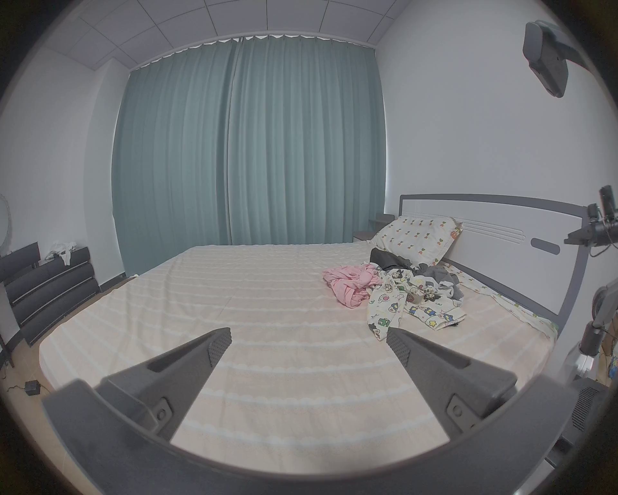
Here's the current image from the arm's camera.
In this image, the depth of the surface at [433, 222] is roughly 93.0 cm.
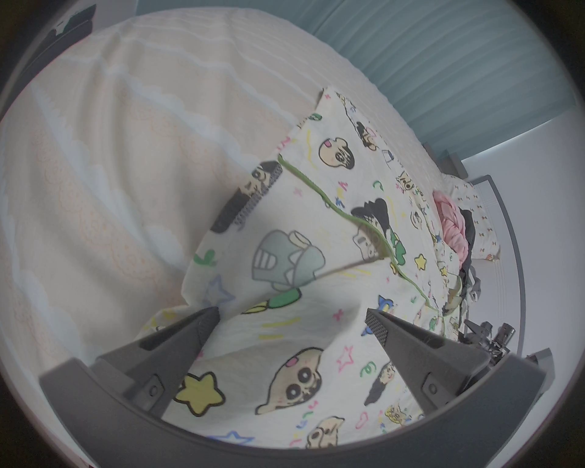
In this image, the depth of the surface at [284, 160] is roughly 10.9 cm.
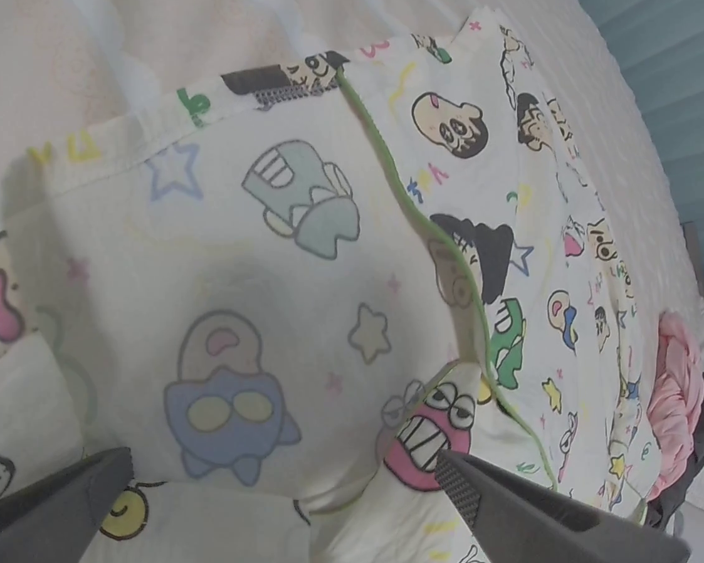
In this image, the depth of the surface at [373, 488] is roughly 10.7 cm.
